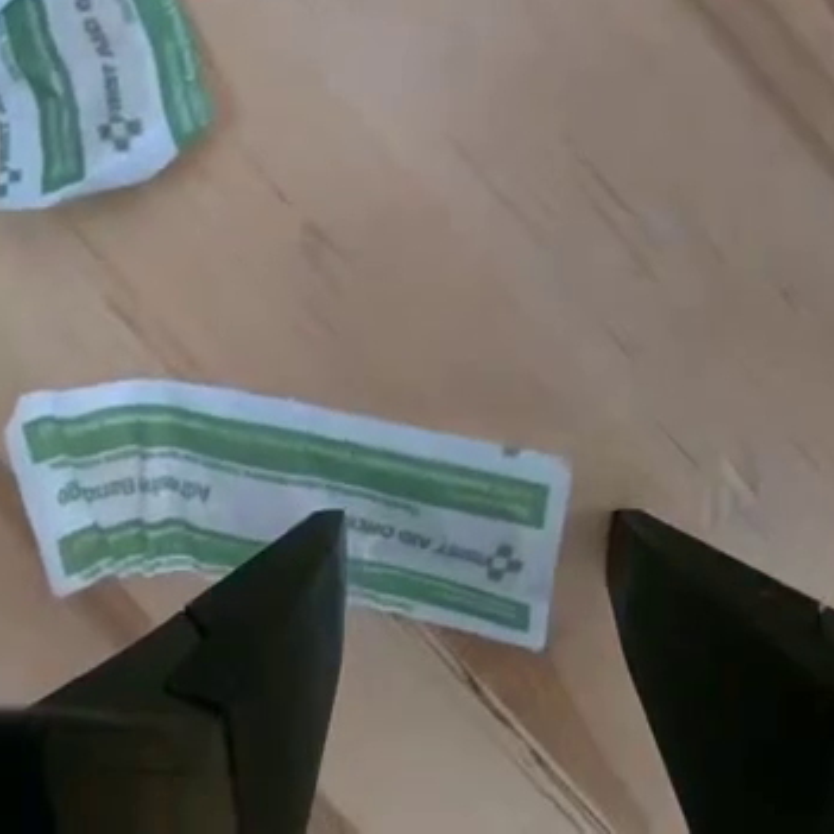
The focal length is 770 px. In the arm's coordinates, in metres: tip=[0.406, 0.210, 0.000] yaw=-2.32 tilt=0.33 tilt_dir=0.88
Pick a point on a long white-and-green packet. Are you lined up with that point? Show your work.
Long white-and-green packet: at (172, 469)
Where the gripper would land: (496, 519)
Error right in the image: about -0.054 m
Error up in the image: about 0.002 m
Image right, in the arm's axes = (cos(yaw), sin(yaw)) = (cos(-2.32), sin(-2.32)) = (-0.681, -0.732)
Image up, in the arm's axes = (-sin(yaw), cos(yaw)) = (0.732, -0.681)
Move = error right * image right + error up * image up = -0.054 * (-0.681, -0.732) + 0.002 * (0.732, -0.681) = (0.038, 0.038) m
New position = tip + move = (0.406, 0.210) + (0.038, 0.038) = (0.444, 0.248) m
Distance to move = sqrt(0.038^2 + 0.038^2) = 0.054 m
Lined up (within 0.02 m)? 0.054 >= 0.02, so no
